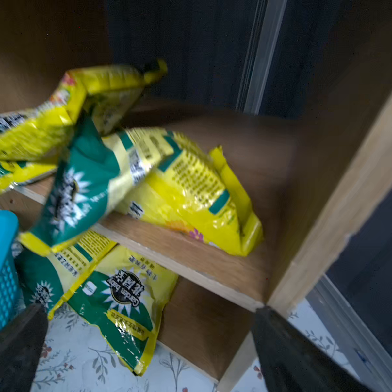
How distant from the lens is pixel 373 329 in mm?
338

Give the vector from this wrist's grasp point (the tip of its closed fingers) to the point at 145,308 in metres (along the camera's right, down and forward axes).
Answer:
(-0.038, 0.065, 0.141)

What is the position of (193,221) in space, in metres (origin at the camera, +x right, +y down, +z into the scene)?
(-0.003, 0.015, 0.144)

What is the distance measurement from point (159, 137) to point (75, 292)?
212 mm

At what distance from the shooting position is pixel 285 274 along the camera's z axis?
0.11m

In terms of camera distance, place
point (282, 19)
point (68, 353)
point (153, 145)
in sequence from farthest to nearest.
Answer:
point (282, 19)
point (68, 353)
point (153, 145)

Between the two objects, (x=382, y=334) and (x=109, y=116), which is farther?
(x=382, y=334)

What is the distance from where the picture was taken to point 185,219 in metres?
0.15

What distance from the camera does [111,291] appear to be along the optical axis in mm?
241

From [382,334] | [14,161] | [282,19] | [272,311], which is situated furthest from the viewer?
[282,19]

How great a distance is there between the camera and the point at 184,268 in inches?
5.58

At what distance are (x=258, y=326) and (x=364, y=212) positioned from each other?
0.06 metres

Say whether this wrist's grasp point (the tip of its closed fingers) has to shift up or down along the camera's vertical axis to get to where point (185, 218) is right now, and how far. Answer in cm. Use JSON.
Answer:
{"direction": "up", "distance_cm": 3.6}

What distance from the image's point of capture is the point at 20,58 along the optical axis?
214 mm

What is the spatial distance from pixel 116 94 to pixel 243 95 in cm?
41.5

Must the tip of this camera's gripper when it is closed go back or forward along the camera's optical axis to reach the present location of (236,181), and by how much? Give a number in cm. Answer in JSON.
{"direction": "forward", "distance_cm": 8.1}

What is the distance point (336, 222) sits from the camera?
8.8 centimetres

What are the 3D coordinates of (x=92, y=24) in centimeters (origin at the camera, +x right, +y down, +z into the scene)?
(-15.1, -23.4, 29.4)

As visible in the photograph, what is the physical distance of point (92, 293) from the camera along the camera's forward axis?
236 mm

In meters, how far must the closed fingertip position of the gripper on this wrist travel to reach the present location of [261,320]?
0.05

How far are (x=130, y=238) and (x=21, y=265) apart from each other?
22.6 centimetres

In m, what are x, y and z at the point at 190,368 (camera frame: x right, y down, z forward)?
(-0.009, 0.176, 0.245)

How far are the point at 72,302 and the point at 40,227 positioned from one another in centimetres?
18.6

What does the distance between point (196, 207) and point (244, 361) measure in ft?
0.40

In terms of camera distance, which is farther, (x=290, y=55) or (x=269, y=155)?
(x=290, y=55)

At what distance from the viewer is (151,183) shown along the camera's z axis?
141 millimetres
